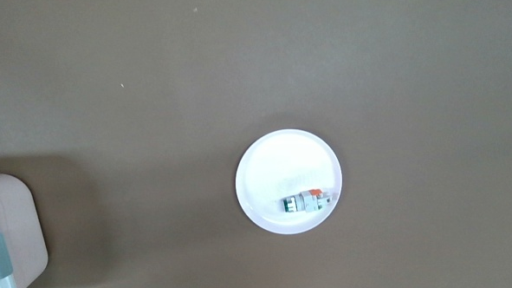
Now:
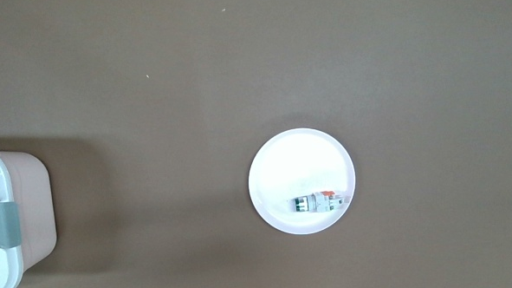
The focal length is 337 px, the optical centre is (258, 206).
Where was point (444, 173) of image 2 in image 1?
[429, 163]
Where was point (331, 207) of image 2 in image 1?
[319, 207]
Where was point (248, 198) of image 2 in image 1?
[236, 202]
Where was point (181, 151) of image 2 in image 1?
[165, 159]
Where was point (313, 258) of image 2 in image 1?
[304, 254]
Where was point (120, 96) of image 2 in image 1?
[96, 108]
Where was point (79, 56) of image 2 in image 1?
[47, 68]
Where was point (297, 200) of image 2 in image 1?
[285, 201]
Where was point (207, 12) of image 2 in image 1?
[178, 13]
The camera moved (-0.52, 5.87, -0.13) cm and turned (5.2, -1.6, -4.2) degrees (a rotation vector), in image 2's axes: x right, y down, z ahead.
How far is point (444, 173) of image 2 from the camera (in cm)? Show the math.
In image 1: (429, 163)
Lens distortion: small
Corrected for the turn = (429, 163) rotated by (-5.2, 1.6, 4.2) degrees = (442, 206)
Parallax in y = 206 − 173 = 33 px
Pixels from centre = 206 − 206 = 0 px
Depth = (focal length × move down − pixels from centre × move ahead) / parallax = (337 × 5.87 − 0 × (-0.13)) / 33 = (1978.19 − 0) / 33 = 1978.19 / 33 = 59.9 cm
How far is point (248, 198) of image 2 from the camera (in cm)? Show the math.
In image 1: (236, 202)
Lens distortion: small
Corrected for the turn = (236, 202) rotated by (-5.2, 1.6, 4.2) degrees = (245, 231)
Parallax in y = 231 − 198 = 33 px
Pixels from centre = 231 − 206 = 25 px
Depth = (focal length × move down − pixels from centre × move ahead) / parallax = (337 × 5.87 − 25 × (-0.13)) / 33 = (1978.19 − (-3.25)) / 33 = 1981.44 / 33 = 60.0 cm
